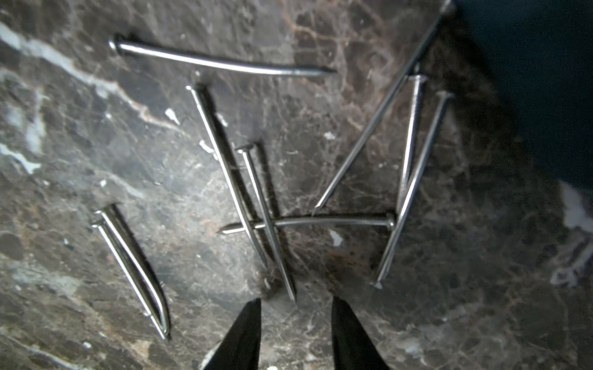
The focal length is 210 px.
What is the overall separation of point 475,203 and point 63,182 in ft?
0.573

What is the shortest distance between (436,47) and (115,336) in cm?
20.2

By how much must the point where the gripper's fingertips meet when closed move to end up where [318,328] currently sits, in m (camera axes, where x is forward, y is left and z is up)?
(0.011, -0.012, -0.016)

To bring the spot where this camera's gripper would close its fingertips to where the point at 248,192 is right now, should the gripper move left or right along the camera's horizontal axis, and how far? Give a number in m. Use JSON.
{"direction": "left", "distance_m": 0.019}

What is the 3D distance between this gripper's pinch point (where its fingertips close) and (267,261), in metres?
0.023

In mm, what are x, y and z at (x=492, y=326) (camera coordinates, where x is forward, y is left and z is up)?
(97, -93, -60)

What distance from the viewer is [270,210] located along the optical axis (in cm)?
8.9

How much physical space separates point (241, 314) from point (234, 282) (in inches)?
0.93

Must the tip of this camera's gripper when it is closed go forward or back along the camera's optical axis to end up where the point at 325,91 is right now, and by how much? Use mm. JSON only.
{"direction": "back", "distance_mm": 23}

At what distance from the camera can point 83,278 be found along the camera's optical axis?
110mm

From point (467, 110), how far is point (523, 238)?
0.056 m

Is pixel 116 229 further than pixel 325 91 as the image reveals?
Yes

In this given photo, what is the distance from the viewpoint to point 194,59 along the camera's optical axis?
0.073 m

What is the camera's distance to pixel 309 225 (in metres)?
0.089

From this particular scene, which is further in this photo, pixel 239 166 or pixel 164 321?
pixel 164 321

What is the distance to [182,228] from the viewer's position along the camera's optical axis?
0.095 metres

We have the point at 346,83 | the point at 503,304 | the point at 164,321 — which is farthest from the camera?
the point at 164,321

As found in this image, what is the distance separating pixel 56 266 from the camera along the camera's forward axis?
0.358 feet

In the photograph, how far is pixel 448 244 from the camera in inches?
3.40

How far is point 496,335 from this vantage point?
98 mm

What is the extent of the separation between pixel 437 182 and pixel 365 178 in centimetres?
2.7

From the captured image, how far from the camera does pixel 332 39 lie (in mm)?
68

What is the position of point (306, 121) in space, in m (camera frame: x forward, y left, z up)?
(0.076, -0.005, 0.023)

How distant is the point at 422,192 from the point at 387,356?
0.085m

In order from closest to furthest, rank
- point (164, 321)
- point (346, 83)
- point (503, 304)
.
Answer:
point (346, 83) < point (503, 304) < point (164, 321)

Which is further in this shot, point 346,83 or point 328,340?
point 328,340

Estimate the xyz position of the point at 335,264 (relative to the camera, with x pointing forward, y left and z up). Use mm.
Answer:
(94, -19, -31)
